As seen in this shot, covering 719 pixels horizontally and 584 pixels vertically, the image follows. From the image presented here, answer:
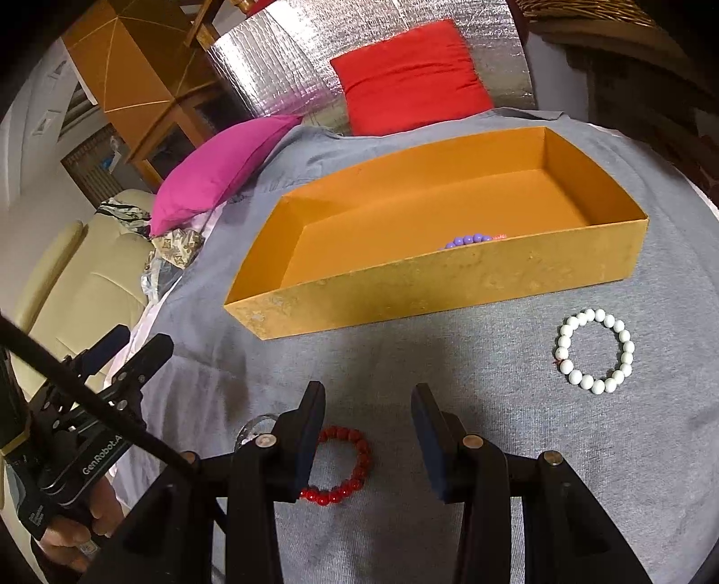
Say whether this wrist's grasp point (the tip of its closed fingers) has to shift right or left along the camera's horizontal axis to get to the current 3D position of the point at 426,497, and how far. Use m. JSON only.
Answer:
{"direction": "right", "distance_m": 0.036}

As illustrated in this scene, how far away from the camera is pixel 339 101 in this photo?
743 millimetres

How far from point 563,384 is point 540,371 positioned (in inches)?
0.74

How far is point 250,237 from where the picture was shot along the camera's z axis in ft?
1.56

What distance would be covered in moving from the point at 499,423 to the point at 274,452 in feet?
0.45

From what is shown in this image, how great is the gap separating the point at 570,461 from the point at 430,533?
0.09m

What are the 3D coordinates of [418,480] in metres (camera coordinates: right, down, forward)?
(0.033, 0.101, 0.147)

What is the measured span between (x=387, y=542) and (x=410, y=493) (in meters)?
0.04

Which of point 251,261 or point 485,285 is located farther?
point 251,261

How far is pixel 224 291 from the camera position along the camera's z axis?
39.4 cm

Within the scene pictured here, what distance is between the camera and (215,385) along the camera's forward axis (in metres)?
0.28

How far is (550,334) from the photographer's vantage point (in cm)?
16.3

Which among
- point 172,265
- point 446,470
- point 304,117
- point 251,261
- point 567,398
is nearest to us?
point 446,470

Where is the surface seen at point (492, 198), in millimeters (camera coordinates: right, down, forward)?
(142, -132, 264)

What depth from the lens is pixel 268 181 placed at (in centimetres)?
54.2

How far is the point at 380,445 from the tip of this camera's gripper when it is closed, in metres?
0.07

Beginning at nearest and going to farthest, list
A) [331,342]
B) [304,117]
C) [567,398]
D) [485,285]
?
[567,398], [485,285], [331,342], [304,117]

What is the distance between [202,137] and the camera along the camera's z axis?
0.68m

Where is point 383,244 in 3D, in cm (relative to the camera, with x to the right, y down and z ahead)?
(2.0, -7.8, 28.9)

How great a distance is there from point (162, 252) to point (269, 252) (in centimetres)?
55.5

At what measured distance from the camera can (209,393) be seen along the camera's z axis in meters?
0.27

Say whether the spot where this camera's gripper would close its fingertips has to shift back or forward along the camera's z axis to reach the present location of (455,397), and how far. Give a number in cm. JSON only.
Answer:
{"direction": "forward", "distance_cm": 4.0}

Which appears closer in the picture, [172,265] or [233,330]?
[233,330]

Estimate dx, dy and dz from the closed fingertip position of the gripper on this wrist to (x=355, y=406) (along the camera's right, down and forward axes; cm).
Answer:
(-0.8, 2.9, 6.6)

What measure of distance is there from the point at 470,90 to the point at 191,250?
0.85m

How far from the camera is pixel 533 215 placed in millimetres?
226
